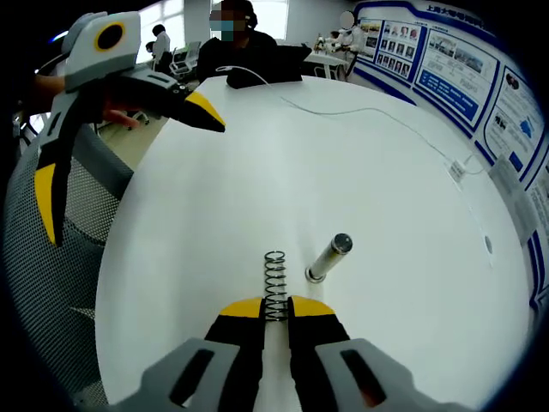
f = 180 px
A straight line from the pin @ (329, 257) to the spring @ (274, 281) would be 5.4 centimeters long.
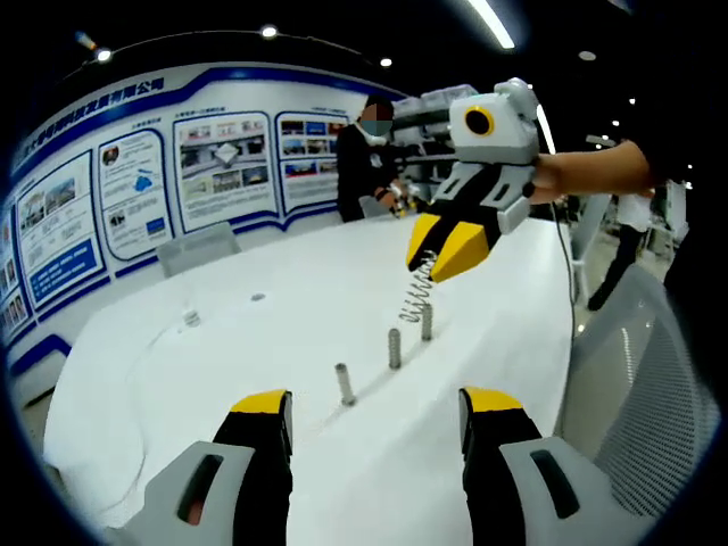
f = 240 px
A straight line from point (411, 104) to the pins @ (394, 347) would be 283.8 centimeters long.
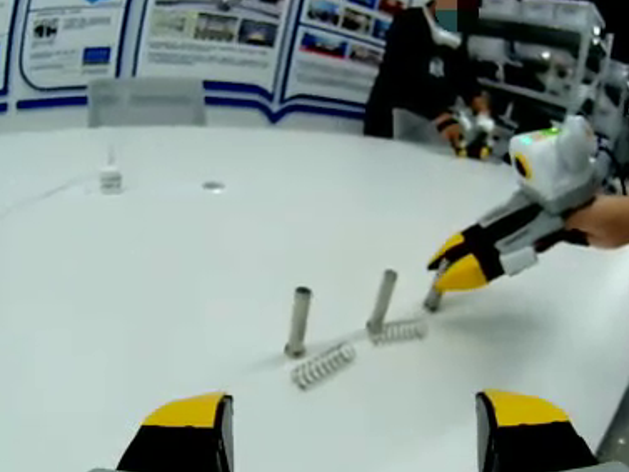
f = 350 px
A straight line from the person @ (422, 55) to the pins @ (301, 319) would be 147.4 centimeters long.
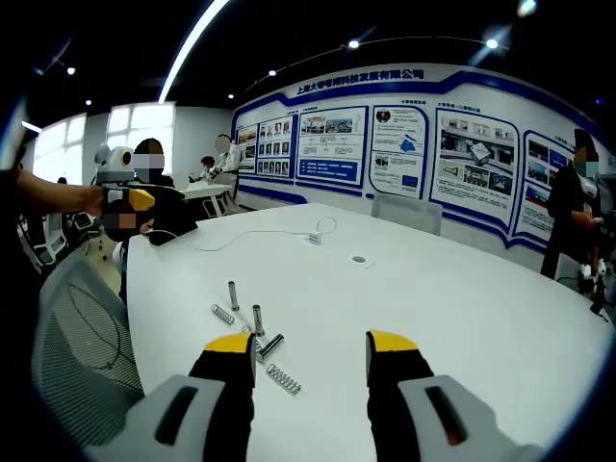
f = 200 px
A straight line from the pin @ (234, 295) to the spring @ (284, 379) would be 17.5 centimeters long.
